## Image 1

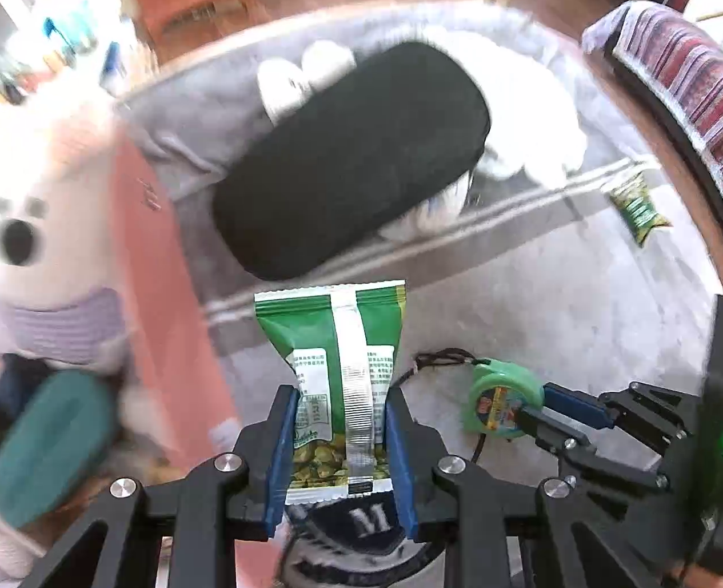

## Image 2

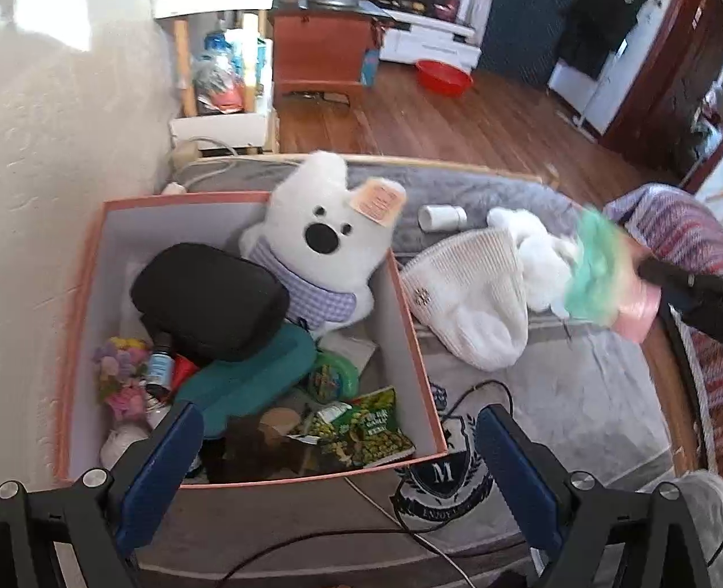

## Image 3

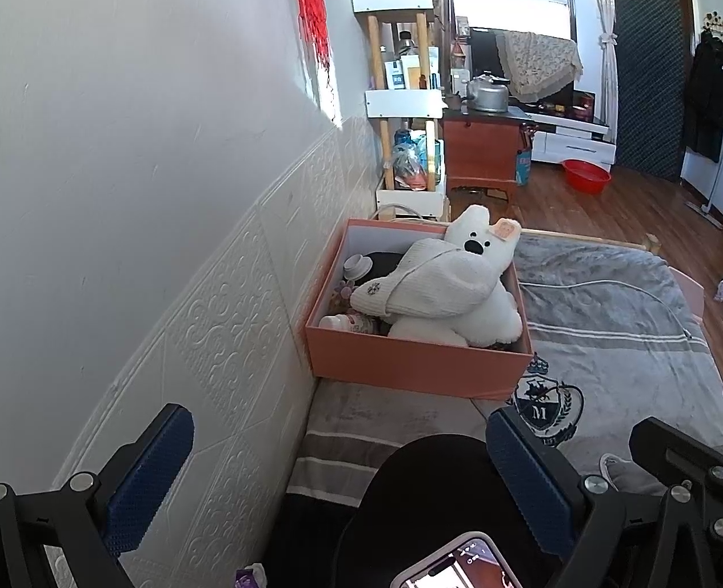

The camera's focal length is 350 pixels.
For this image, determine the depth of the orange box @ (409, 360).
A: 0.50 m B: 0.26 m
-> A
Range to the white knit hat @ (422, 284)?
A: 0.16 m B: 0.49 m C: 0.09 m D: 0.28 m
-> B
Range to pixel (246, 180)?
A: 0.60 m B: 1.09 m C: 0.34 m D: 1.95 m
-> C
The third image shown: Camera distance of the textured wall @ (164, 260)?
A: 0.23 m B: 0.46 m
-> A
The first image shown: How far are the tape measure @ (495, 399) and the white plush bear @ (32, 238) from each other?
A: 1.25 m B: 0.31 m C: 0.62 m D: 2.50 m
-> B
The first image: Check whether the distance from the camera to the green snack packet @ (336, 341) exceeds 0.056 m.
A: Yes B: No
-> A
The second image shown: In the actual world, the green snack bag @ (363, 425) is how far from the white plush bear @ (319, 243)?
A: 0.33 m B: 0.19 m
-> B
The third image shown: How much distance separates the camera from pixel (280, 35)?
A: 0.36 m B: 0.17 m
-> A
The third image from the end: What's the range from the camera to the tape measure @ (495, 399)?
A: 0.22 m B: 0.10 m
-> A
